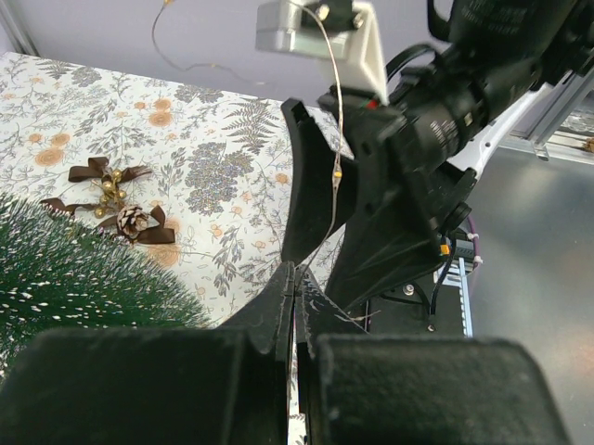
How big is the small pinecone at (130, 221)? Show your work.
Physical size ≈ 3.6 cm
Endpoints: (121, 230), (142, 211)
Size in the image = √((142 - 121)² + (230 - 211)²) = 28 px
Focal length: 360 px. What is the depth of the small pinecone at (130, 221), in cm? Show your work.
Depth = focal length × physical size / size in the image = 360 × 3.6 / 28 = 46.3 cm
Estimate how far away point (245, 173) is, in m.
0.57
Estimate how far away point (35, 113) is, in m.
0.61
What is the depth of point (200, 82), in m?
0.73
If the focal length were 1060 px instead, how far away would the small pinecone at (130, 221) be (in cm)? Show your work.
Depth = focal length × physical size / size in the image = 1060 × 3.6 / 28 = 136.3 cm
